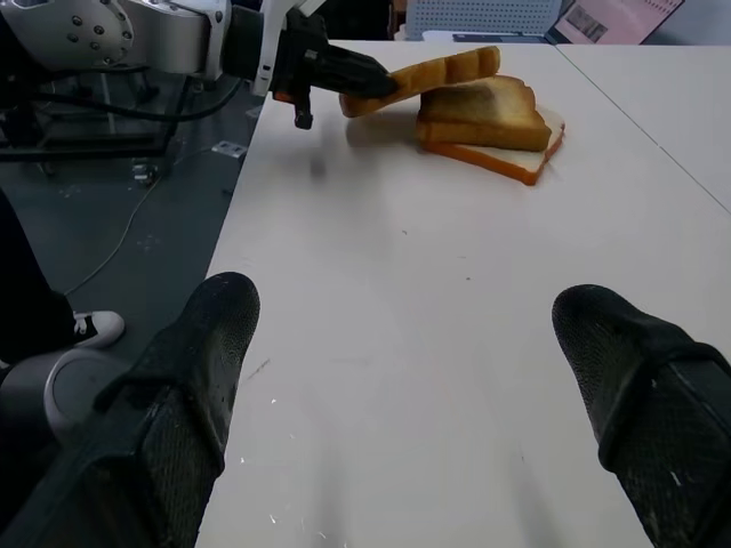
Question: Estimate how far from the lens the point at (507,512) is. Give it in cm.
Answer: The point at (507,512) sits about 18 centimetres away.

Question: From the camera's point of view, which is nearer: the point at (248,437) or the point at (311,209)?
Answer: The point at (248,437).

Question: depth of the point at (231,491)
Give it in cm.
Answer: That's 19 centimetres.

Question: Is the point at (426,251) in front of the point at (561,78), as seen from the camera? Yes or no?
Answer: Yes.

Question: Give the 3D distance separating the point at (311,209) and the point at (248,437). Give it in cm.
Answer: Best guess: 18 centimetres.

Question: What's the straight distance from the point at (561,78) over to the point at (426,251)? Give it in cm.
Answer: roughly 40 centimetres

